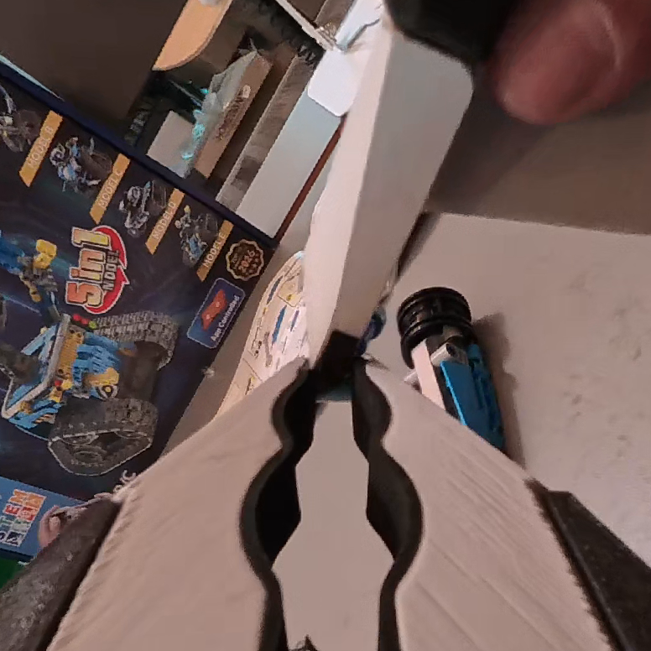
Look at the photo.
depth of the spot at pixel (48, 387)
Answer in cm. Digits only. 50.2
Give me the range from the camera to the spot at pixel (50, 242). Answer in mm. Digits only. 477
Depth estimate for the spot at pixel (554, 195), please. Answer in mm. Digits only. 112
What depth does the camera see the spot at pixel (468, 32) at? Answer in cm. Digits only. 9.4
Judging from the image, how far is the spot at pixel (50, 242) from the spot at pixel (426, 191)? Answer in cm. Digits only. 42.1
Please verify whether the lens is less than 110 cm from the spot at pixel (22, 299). yes
